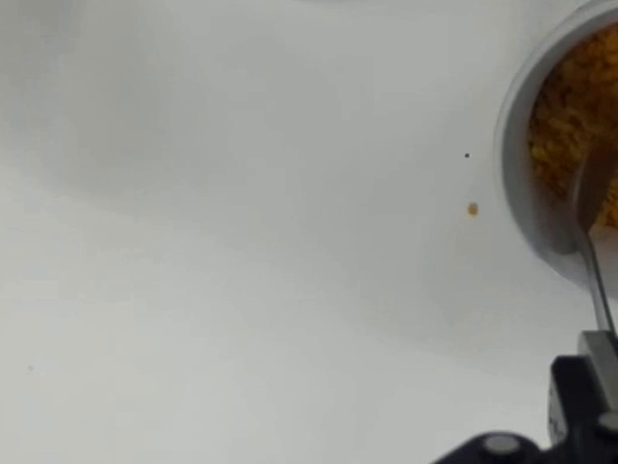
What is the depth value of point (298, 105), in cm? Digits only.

34.4

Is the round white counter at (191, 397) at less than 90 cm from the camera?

Yes

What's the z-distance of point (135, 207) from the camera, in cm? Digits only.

38.7

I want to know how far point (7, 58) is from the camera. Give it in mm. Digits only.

384

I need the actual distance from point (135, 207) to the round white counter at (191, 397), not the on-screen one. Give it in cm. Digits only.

9.7

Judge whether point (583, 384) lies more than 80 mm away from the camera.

Yes

